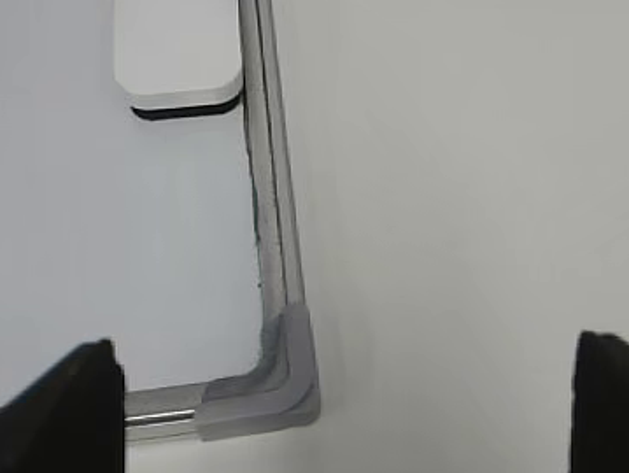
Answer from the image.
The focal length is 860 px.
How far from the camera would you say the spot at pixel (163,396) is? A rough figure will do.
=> Roughly 34 cm
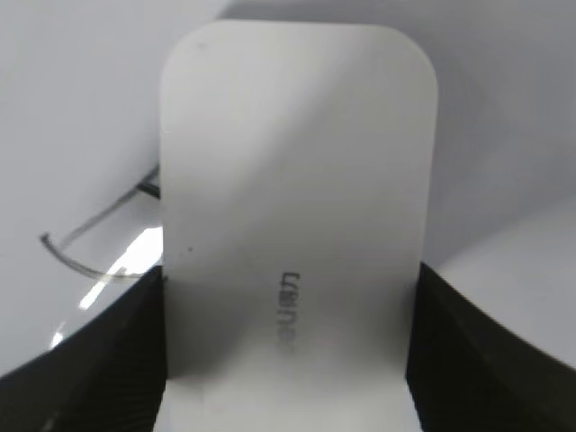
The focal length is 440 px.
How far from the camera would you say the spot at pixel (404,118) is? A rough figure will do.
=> Roughly 10 cm
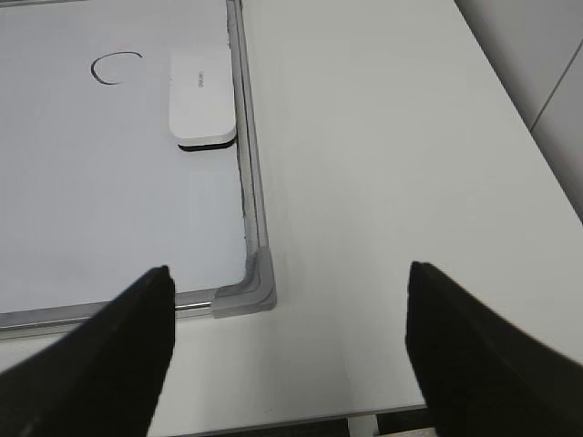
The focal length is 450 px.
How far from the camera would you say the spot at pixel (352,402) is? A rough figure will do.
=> Roughly 30 cm
